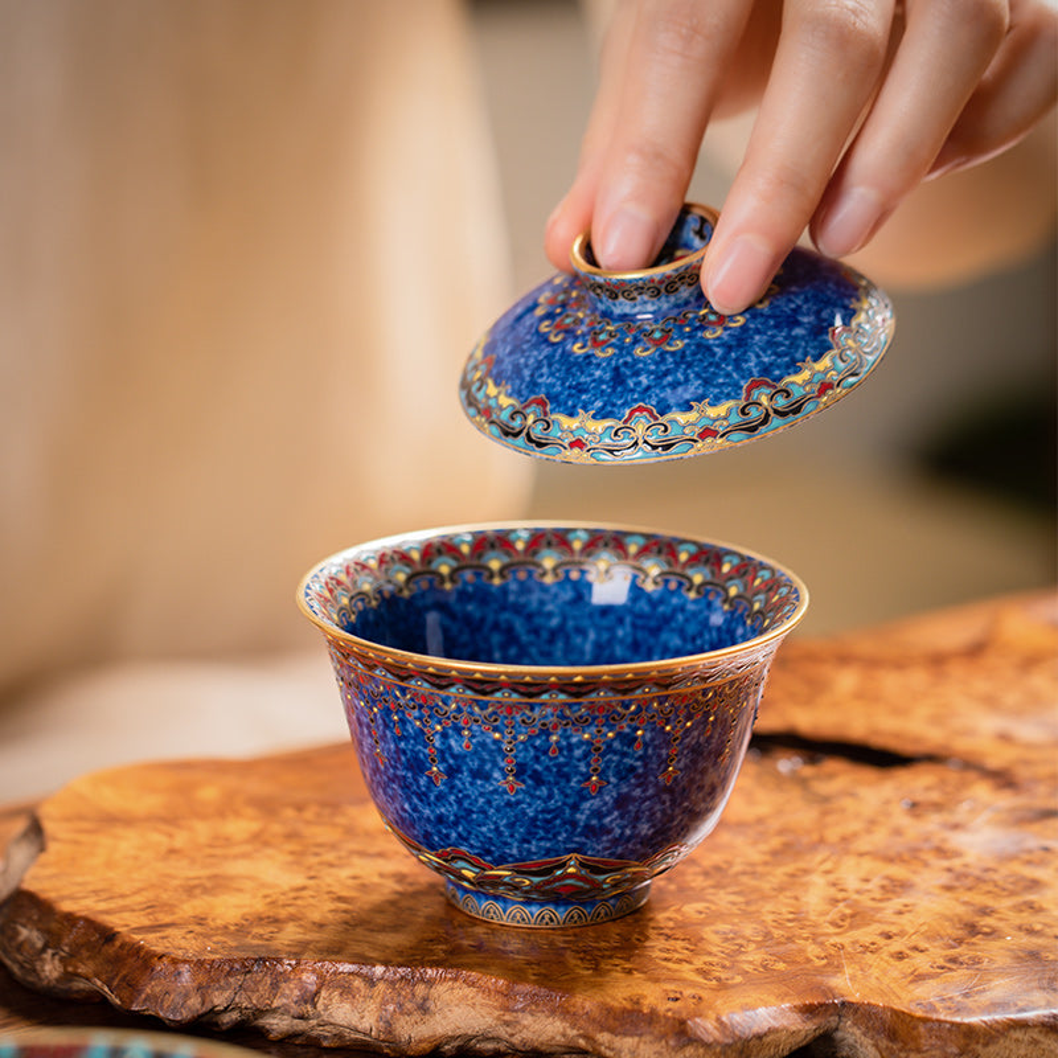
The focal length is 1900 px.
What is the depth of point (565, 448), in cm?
30.9
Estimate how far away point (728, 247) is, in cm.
30.9
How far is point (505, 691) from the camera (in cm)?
29.5
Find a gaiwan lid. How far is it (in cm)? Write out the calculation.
Pixel: (671, 355)
Edges: (460, 390), (893, 319)
Span in pixels = √((893 − 460)² + (390 − 319)²) = 439 px
Real span ≈ 7.2 cm
Depth = focal length × real span ÷ span in pixels = 1900 × 7.2 ÷ 439 = 31.2 cm
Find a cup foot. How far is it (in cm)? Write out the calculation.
Pixel: (545, 907)
Edges: (450, 899), (640, 905)
Span in pixels = √((640 − 450)² + (905 − 899)²) = 190 px
Real span ≈ 3.2 cm
Depth = focal length × real span ÷ span in pixels = 1900 × 3.2 ÷ 190 = 32.0 cm
